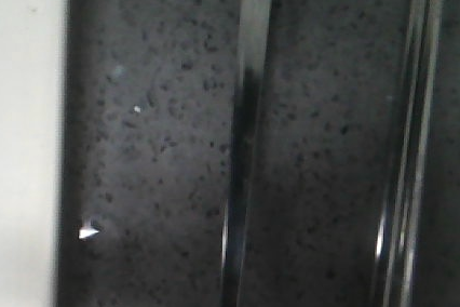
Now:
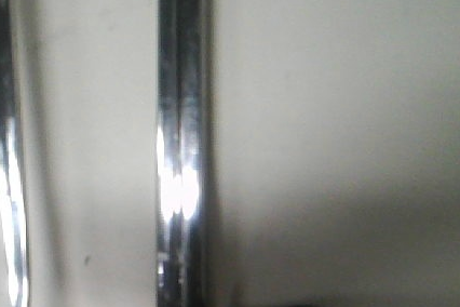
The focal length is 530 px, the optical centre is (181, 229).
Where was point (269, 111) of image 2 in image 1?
out of view
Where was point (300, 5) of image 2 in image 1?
out of view
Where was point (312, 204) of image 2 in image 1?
out of view
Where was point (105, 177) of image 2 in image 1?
out of view
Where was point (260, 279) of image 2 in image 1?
out of view
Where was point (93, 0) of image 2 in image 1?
out of view
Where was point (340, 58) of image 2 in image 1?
out of view
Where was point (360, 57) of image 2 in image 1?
out of view
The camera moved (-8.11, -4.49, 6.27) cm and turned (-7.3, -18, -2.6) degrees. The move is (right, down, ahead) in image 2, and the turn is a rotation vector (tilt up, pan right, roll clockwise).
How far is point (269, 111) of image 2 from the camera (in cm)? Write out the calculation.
Match in image 1: out of view, so can't triangulate
Depth by eye ≈ 10.8 cm
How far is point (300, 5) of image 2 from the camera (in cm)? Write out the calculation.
Match in image 1: out of view, so can't triangulate
Depth by eye ≈ 10.1 cm
